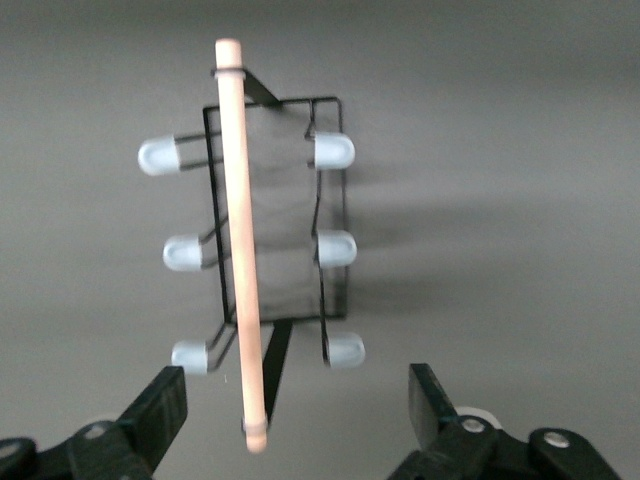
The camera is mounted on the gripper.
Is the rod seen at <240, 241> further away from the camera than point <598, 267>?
No

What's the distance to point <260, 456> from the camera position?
46 cm

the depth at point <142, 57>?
37 cm

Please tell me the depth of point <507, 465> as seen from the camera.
10 cm

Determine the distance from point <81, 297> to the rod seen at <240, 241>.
30 cm

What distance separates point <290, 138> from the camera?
38 cm

